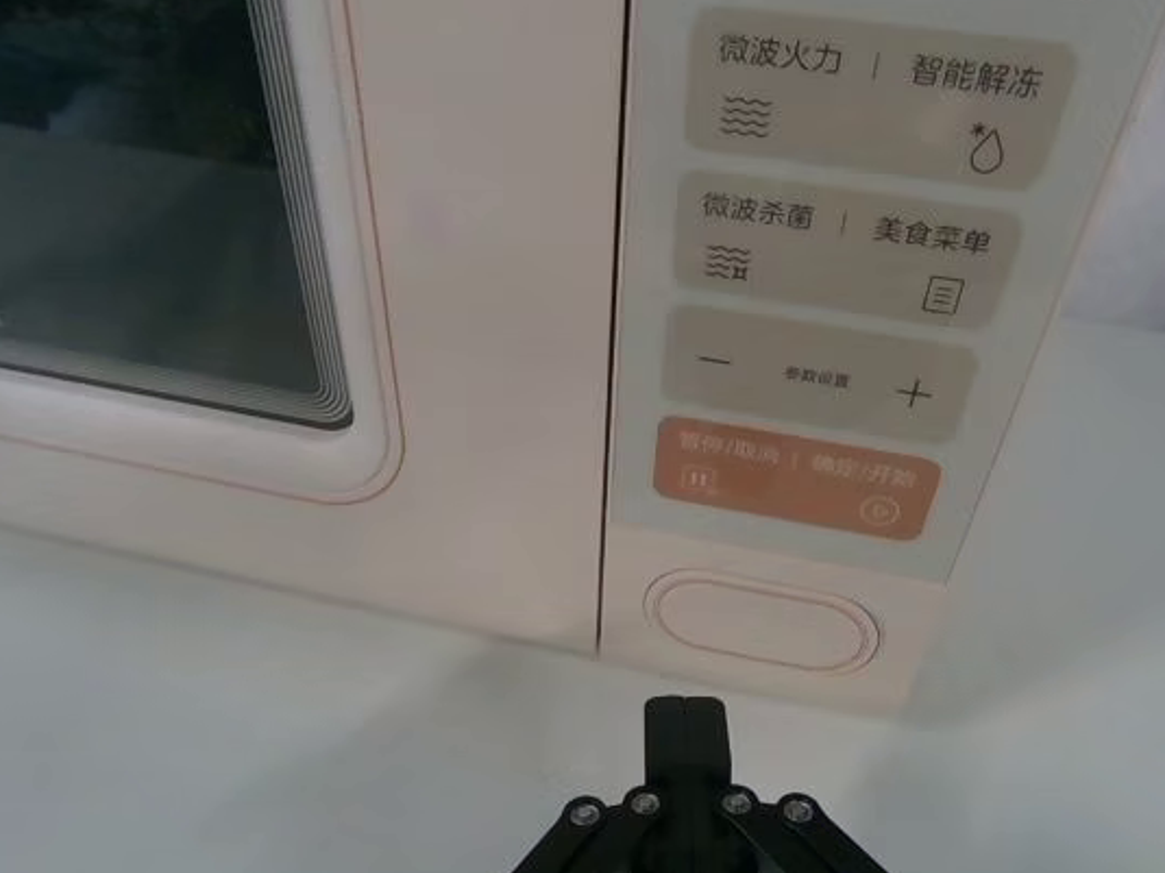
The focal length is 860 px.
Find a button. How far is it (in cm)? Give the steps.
Pixel: (765, 623)
Edge pixels: (648, 602), (878, 643)
Apparent span = sqrt((878 - 648)^2 + (643 - 602)^2) = 234 px
Actual span ≈ 5.6 cm
Depth = focal length * actual span / apparent span = 860 * 5.6 / 234 = 20.6 cm
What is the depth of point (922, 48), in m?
0.129
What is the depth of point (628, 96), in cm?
14.3
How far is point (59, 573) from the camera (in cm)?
26.0
